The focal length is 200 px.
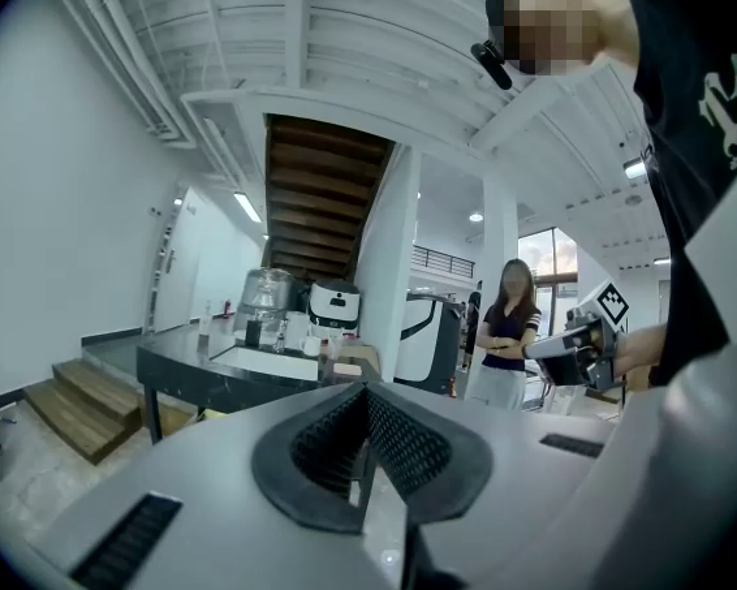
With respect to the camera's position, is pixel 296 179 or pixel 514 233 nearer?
pixel 514 233

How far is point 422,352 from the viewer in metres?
1.78

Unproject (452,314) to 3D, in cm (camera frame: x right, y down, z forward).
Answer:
(82.6, 19.5, 186.2)

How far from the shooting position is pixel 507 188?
156.2 centimetres

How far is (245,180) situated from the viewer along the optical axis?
2361mm

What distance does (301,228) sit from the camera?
8.562 ft

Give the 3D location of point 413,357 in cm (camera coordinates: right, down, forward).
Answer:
(41.5, 57.8, 176.2)

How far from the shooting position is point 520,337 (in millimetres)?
1066

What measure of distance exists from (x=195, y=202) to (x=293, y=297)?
7.332 ft

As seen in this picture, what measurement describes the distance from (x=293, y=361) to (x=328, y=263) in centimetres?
235.7

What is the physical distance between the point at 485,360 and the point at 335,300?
1461 millimetres

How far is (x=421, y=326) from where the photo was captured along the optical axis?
1.80 meters

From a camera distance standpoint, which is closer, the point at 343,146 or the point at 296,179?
the point at 343,146

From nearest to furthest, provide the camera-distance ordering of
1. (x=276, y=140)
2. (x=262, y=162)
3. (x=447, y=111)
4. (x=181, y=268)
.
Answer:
(x=447, y=111), (x=276, y=140), (x=262, y=162), (x=181, y=268)

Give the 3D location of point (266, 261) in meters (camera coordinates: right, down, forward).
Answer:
(-1.600, -0.526, 2.836)

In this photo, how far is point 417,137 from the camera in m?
1.42

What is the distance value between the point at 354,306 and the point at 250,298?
1.12 metres

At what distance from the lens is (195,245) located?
2539 mm

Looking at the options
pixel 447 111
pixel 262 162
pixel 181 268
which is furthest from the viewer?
pixel 181 268

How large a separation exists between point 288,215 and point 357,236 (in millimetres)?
969

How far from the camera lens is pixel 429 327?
1.81 meters

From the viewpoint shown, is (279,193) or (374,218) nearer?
(279,193)

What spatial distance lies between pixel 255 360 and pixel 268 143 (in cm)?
203.1
